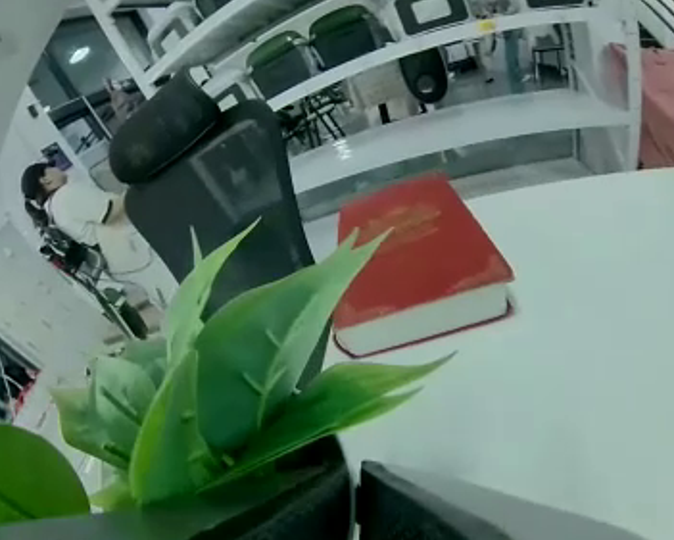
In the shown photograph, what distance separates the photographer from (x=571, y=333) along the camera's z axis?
0.204 metres

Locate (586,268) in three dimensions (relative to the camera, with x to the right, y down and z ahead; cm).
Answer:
(25.9, -1.2, 24.5)

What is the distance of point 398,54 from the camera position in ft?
3.151

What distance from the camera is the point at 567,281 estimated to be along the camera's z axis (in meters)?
0.245

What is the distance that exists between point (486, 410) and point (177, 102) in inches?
30.31

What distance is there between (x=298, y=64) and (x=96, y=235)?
53.06 inches

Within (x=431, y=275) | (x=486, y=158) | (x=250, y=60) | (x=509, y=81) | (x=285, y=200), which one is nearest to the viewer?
(x=431, y=275)

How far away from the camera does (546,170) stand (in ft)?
4.926

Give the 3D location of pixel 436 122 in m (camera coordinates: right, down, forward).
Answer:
(0.494, -0.767, 1.388)

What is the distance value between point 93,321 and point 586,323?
164.66 inches

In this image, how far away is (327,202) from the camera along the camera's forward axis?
2133 millimetres

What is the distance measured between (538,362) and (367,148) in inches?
55.53

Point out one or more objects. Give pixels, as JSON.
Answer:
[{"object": "leaves", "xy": [227, 368]}]

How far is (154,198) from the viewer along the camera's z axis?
2.331 feet

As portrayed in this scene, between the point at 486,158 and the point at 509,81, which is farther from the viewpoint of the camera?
the point at 509,81

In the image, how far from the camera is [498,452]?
16.2cm

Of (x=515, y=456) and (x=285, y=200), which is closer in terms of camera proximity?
(x=515, y=456)

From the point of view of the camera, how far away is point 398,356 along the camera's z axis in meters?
0.266
